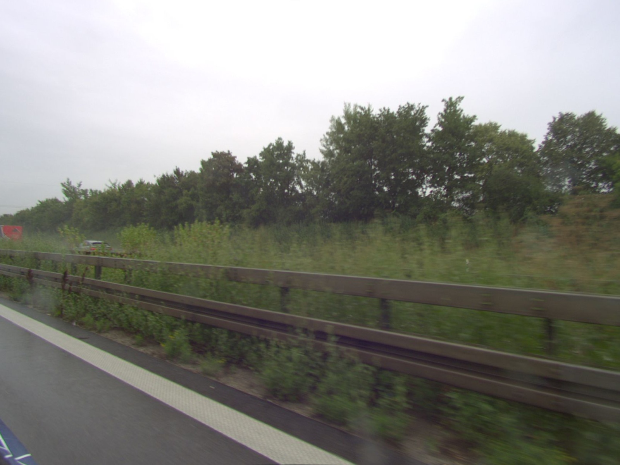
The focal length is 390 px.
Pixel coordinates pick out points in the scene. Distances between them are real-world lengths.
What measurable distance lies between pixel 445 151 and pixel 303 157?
17861 millimetres

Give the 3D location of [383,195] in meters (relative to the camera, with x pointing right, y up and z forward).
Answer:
(7.17, 3.56, 38.39)

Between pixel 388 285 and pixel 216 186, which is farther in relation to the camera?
pixel 216 186

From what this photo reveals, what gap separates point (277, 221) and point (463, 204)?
18.7 meters

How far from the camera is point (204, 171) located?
171 ft

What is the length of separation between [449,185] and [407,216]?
4254 mm

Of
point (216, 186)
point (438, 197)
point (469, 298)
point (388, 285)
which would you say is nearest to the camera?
point (469, 298)

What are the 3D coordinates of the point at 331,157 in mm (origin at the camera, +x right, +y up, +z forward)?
(2223, 7675, 40609)

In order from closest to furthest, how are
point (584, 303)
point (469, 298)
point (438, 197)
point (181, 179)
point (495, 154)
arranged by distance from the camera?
1. point (584, 303)
2. point (469, 298)
3. point (495, 154)
4. point (438, 197)
5. point (181, 179)

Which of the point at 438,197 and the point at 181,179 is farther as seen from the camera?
the point at 181,179

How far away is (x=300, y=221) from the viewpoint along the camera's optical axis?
4116 cm

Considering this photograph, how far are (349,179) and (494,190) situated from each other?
12656mm

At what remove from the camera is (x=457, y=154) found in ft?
98.1

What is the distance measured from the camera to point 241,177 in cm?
4775

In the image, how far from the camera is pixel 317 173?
37.2 meters

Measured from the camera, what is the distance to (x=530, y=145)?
30017 millimetres

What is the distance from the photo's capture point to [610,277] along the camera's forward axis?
2.68 m

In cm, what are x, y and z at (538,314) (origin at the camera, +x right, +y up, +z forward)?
(158, -55, 273)

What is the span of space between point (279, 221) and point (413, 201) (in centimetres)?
1422

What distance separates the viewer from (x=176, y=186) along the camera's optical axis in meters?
56.4

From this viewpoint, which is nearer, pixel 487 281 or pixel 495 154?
pixel 487 281

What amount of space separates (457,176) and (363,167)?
7.66m

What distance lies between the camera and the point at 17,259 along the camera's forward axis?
10.8 metres
